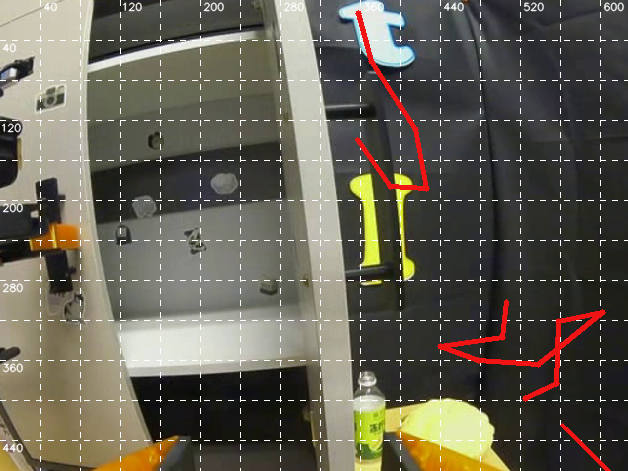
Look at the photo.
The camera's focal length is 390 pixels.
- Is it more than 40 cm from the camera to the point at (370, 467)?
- yes
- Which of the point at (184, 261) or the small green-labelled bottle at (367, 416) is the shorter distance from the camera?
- the small green-labelled bottle at (367, 416)
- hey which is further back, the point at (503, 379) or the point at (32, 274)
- the point at (503, 379)
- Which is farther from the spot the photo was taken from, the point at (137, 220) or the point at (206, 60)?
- the point at (137, 220)
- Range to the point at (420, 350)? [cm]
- 97.9 cm
